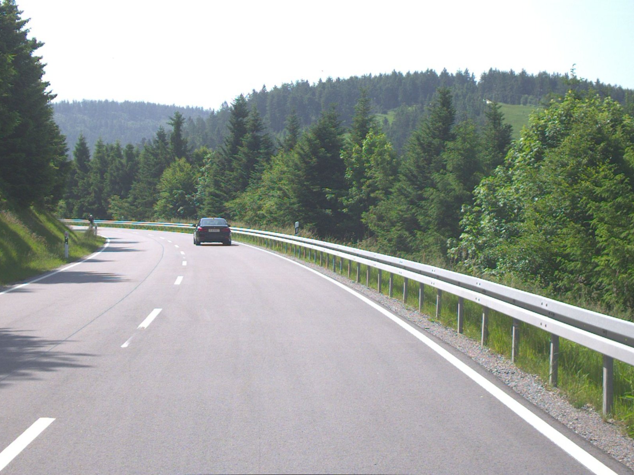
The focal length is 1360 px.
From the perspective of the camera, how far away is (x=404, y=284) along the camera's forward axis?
27.0 metres

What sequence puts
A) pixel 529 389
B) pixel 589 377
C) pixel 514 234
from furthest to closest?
pixel 514 234 > pixel 529 389 > pixel 589 377

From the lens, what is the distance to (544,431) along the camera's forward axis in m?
9.76

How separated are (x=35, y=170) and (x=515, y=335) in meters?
55.2

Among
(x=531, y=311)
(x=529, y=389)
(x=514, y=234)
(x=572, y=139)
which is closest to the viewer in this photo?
(x=529, y=389)

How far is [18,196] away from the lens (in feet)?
215

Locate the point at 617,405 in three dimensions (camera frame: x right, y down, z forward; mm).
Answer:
(2403, 1340, 10921)

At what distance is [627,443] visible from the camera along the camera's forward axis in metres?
9.64

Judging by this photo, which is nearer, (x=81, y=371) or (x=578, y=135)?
(x=81, y=371)

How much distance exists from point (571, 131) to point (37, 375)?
3241cm

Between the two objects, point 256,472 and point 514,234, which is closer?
point 256,472

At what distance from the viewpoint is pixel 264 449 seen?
353 inches

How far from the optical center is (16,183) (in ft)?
218

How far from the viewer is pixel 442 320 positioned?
20260 millimetres

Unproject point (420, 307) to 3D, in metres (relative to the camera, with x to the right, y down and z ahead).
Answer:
(1.78, 1.19, 23.35)

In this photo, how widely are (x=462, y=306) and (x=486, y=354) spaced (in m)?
4.90

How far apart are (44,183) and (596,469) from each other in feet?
208

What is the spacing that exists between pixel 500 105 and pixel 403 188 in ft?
32.0

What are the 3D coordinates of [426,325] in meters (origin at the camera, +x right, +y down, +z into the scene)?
(1.54, 1.24, 19.26)

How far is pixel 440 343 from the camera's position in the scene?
16383 millimetres

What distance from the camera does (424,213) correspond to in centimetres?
6605

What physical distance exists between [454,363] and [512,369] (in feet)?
2.03

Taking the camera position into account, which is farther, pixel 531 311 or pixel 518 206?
pixel 518 206
